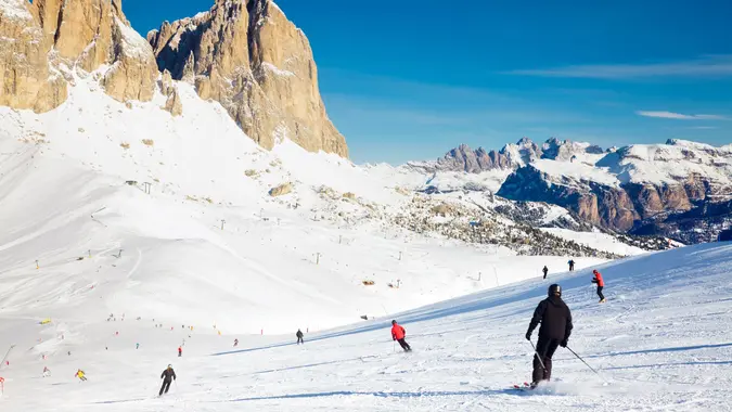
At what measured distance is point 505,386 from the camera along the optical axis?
11.8 meters

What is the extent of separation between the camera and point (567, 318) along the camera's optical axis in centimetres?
1082

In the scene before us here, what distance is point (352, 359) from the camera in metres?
21.4

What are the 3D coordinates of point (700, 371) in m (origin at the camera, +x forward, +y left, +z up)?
(10.76, -7.00, -3.47)

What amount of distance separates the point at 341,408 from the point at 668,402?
264 inches

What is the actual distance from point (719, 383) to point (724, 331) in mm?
5993

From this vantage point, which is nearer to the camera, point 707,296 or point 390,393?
point 390,393

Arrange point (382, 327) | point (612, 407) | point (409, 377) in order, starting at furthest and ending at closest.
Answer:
point (382, 327) → point (409, 377) → point (612, 407)

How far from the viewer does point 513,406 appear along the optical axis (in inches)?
388

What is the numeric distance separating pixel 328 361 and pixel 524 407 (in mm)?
13502

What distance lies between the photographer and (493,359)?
52.5ft

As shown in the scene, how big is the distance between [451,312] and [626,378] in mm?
24689

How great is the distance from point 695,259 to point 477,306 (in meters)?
13.9

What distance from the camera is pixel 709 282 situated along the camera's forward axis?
931 inches

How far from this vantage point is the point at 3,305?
58.3m

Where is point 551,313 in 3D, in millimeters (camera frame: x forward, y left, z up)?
(10742, -3883, -2259)

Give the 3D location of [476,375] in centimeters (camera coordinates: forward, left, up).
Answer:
(1375, -296, -455)

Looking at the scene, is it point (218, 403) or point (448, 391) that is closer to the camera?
point (448, 391)

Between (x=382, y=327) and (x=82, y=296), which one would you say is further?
(x=82, y=296)

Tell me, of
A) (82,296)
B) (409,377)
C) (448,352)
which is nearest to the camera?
(409,377)

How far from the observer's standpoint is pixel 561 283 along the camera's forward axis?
3844 cm

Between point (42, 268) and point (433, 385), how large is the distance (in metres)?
74.5

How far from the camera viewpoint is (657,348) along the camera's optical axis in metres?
13.8
